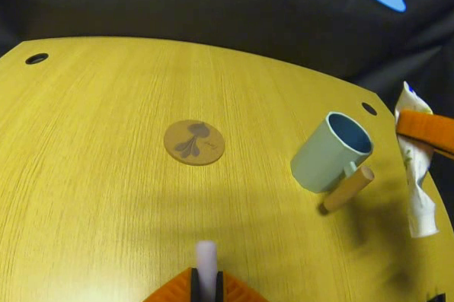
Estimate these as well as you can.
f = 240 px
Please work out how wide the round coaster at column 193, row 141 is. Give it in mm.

73 mm

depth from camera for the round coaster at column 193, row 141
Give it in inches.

11.0 in

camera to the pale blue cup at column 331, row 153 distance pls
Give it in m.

0.227 m

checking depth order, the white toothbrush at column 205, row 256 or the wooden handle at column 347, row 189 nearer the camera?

The white toothbrush

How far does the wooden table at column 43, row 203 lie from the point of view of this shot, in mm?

193 mm

